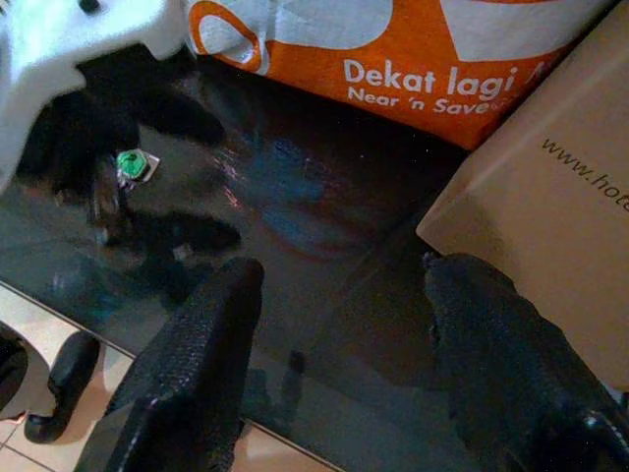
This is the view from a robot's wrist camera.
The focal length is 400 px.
Operator: Where in the image can you see the orange bag?
Robot: (413,59)
Operator: For the spot at pixel (109,208) and the spot at pixel (504,364), whose distance to the camera is larger?
Robot: The spot at pixel (109,208).
